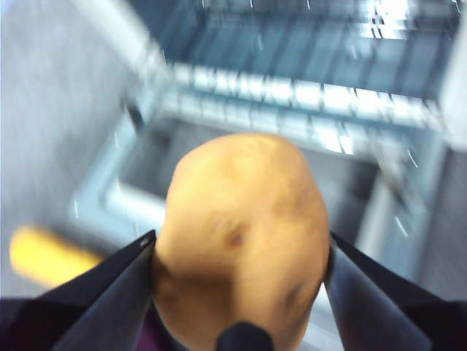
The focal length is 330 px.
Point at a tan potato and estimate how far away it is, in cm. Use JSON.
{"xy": [242, 245], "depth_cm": 8.8}
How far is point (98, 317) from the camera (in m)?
0.082
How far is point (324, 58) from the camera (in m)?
0.325
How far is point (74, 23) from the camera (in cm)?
54.5
